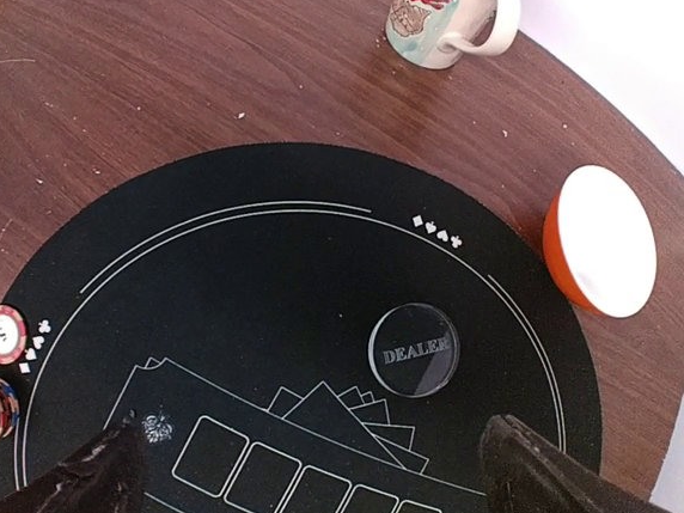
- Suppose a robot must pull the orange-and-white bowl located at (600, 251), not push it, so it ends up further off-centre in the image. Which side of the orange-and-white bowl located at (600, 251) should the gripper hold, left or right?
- right
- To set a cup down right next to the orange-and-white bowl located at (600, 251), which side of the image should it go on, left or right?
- right
